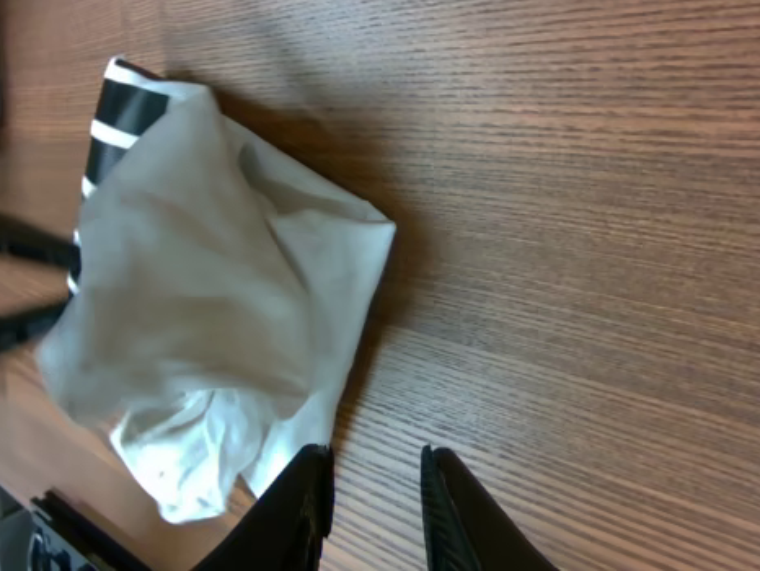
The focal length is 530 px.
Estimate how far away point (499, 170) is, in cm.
19.8
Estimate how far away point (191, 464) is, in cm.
26.9
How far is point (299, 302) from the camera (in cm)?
23.2
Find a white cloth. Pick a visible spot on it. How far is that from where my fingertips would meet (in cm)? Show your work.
Where the fingertips would meet: pixel (375, 470), depth ≈ 9.5 cm
White cloth: pixel (203, 340), depth ≈ 21.6 cm
Forward = object depth − fingertip depth = 21.6 − 9.5 = 12.1 cm
Right of the fingertips ≈ -7.1 cm
Down from the fingertips ≈ -0.8 cm
Distance = √(forward² + right² + down²) = √(12.1² + (-7.1)² + (-0.8)²) = 14.1 cm
